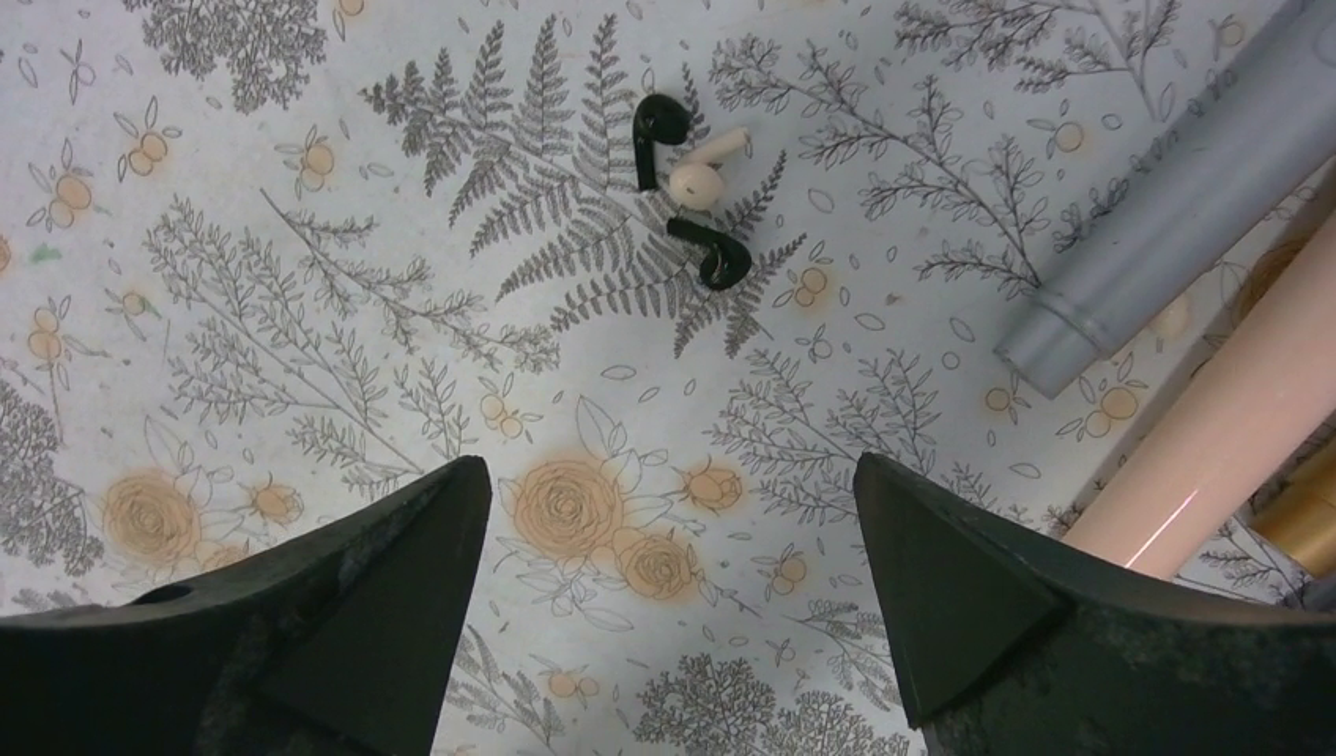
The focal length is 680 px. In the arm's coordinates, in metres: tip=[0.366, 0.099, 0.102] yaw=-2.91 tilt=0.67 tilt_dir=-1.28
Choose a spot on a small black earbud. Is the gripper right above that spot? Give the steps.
Small black earbud: at (660, 125)
Where the gripper would land: (689, 379)
Offset right in the picture ≈ -0.008 m
Offset up in the picture ≈ 0.085 m
Picture right, in the arm's axes = (cos(yaw), sin(yaw)) = (cos(-2.91), sin(-2.91)) = (-0.973, -0.230)
Picture up, in the arm's axes = (-sin(yaw), cos(yaw)) = (0.230, -0.973)
Move = offset right × picture right + offset up × picture up = -0.008 × (-0.973, -0.230) + 0.085 × (0.230, -0.973) = (0.027, -0.081) m
Target = tip + move = (0.366, 0.099) + (0.027, -0.081) = (0.393, 0.018) m
Distance to move = √(0.027² + (-0.081)²) = 0.085 m
Lined up (within 0.02 m)? 0.085 ≥ 0.02, so no
